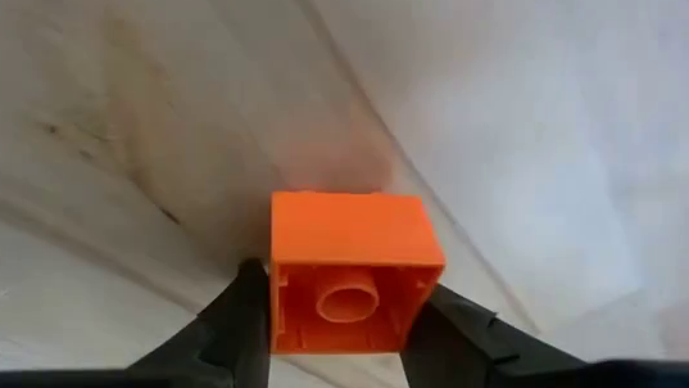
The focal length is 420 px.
Input: Ignore everything else; how wide is the small orange block in centimetres?
Output: 3.2 centimetres
Input: How far away does the small orange block sit from the point where this was shot in centimetres?
Output: 7.7 centimetres
